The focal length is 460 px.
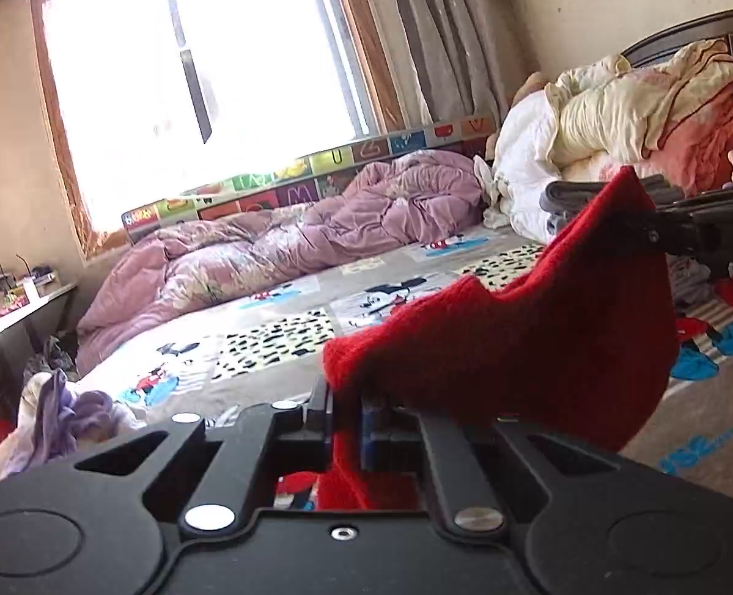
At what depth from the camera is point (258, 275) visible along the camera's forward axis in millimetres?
1553

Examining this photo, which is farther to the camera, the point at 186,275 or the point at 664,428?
the point at 186,275

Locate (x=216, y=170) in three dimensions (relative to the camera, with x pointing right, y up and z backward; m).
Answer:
(-0.659, 0.556, -1.874)

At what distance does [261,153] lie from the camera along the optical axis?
1905 millimetres

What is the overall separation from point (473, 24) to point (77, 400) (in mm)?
2091

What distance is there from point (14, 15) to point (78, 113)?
2.382ft

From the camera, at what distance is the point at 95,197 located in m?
1.78

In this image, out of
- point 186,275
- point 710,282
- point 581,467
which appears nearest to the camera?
point 581,467

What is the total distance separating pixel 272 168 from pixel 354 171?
0.35m

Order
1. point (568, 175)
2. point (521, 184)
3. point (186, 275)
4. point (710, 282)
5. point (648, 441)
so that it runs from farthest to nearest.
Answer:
point (186, 275), point (521, 184), point (568, 175), point (710, 282), point (648, 441)

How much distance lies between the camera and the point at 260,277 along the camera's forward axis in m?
1.55

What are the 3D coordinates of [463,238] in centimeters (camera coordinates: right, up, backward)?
(31.9, 19.2, -146.4)

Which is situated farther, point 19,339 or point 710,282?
point 19,339

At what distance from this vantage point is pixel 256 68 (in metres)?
1.83

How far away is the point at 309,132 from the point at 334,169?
243 millimetres

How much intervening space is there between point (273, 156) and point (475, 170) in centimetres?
87.2

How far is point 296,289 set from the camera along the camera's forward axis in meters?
1.39

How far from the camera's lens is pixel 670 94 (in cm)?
72.4

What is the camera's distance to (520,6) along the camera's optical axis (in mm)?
1794

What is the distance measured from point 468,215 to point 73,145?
175.2 centimetres

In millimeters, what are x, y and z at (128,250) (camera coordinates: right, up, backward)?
(-1033, 198, -1786)

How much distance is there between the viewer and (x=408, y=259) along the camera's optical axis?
1.42 metres

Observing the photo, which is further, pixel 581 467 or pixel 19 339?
pixel 19 339
